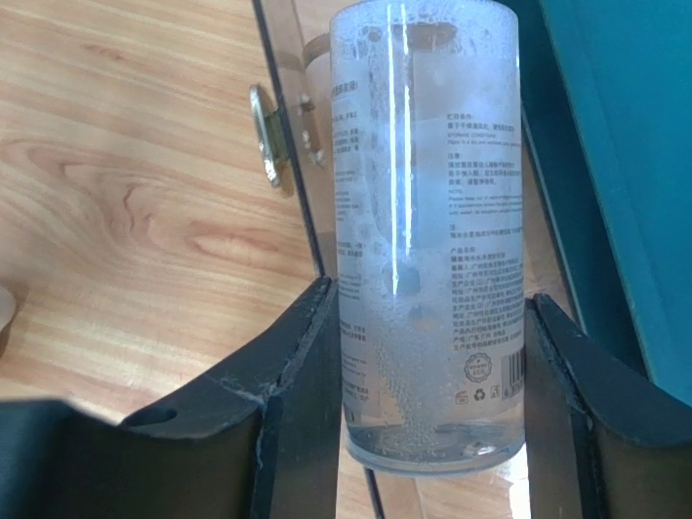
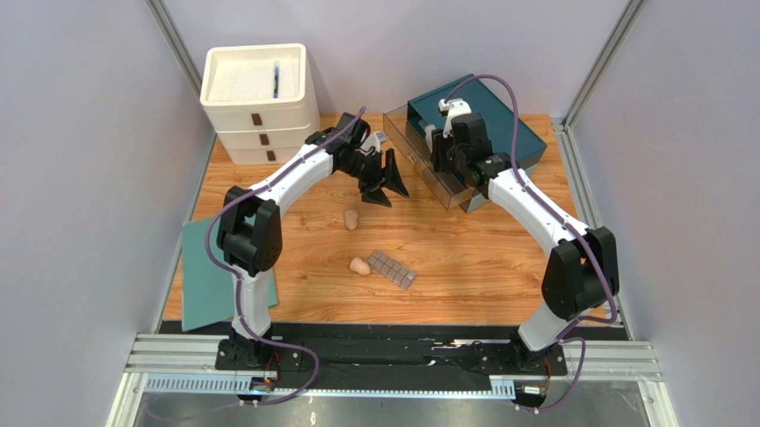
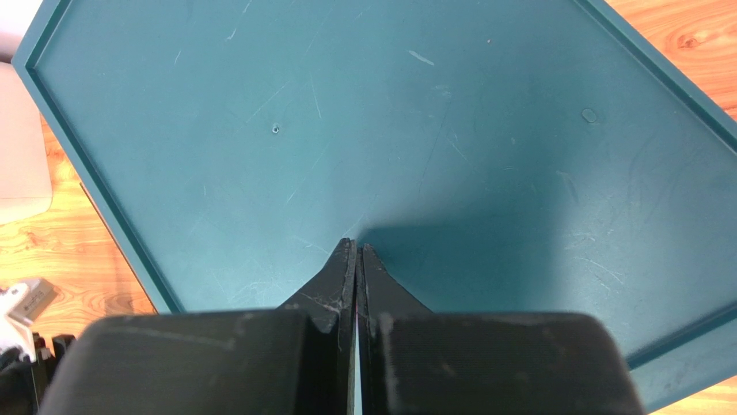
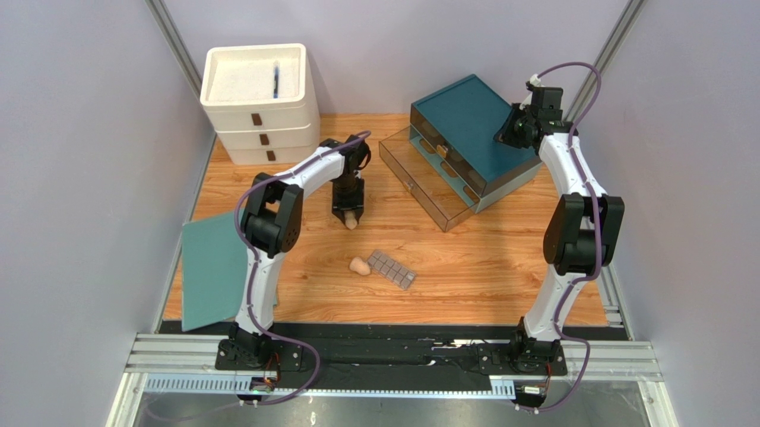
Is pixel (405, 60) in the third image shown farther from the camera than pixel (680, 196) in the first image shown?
Nope
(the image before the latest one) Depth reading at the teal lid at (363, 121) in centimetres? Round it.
Approximately 15 cm
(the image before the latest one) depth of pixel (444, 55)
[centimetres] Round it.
Approximately 13 cm
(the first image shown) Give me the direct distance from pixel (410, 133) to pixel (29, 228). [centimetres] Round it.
Approximately 31 cm
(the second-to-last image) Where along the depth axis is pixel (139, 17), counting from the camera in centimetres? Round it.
Approximately 19 cm
